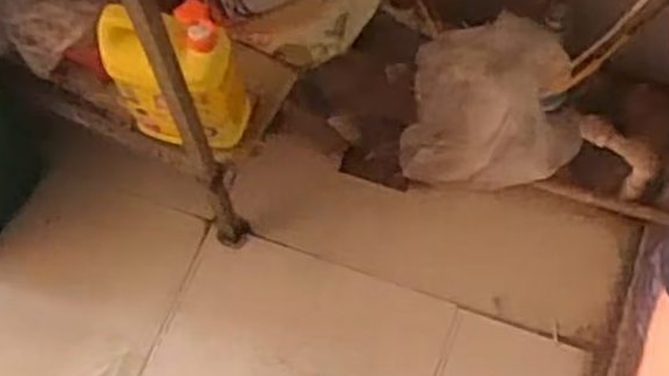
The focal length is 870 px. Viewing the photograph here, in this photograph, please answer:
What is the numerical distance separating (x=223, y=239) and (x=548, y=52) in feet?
1.930

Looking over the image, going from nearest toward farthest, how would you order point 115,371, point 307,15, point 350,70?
point 307,15 < point 115,371 < point 350,70

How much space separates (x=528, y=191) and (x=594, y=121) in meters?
0.186

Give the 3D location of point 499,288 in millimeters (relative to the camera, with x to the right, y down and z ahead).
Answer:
(264, 161, 1369)

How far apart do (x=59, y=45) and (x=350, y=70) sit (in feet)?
1.820

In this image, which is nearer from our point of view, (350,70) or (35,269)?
(35,269)

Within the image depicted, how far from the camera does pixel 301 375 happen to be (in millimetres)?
1331

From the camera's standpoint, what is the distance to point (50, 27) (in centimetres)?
115.9

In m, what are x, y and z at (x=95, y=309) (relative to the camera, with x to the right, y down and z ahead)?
(-0.377, 0.193, 1.402)

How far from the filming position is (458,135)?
1.395 metres

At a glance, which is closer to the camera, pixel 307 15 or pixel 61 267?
pixel 307 15

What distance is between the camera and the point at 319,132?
1487 millimetres

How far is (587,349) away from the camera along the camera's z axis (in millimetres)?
1311

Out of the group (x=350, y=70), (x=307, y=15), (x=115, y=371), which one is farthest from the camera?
(x=350, y=70)

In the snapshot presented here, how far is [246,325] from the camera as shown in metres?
1.381

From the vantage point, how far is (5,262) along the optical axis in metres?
1.430

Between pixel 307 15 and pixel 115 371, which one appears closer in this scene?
pixel 307 15

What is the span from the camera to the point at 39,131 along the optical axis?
142.3 centimetres

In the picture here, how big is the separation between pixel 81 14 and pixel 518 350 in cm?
79.4

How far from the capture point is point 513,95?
1.240 meters

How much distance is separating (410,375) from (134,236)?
1.657ft

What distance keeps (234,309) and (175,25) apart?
1.782 ft

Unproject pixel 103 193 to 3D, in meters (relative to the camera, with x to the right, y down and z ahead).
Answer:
(-0.379, 0.010, 1.461)
